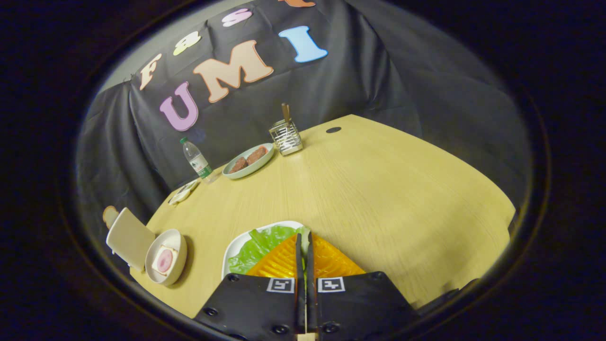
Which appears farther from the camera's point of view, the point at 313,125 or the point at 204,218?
the point at 313,125

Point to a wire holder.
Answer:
[285, 137]

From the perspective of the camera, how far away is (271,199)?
30.4 centimetres

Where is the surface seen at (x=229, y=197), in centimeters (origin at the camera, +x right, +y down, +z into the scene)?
(-21.1, 6.5, 38.3)

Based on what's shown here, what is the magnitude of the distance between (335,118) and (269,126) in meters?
0.347

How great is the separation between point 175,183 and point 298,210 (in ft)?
3.688

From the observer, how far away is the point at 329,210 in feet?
0.727

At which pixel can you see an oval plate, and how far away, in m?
(236,174), 0.452 m

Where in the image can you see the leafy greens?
(260, 244)

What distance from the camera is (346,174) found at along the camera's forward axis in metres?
0.284

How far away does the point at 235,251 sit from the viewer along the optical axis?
18.7cm

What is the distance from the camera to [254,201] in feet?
1.052

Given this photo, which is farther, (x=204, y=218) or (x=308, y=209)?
(x=204, y=218)

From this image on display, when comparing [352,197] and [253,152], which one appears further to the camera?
[253,152]

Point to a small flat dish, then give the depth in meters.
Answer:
(183, 191), 0.569 meters

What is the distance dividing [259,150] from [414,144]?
52.0 cm

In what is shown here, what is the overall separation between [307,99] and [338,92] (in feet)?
0.537

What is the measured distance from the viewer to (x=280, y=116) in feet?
2.409

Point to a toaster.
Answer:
(129, 238)

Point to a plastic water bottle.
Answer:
(196, 160)

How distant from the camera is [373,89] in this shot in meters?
0.633

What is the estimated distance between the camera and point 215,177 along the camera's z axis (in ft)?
1.880

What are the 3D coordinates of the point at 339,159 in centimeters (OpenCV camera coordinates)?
(7.3, -4.5, 34.9)
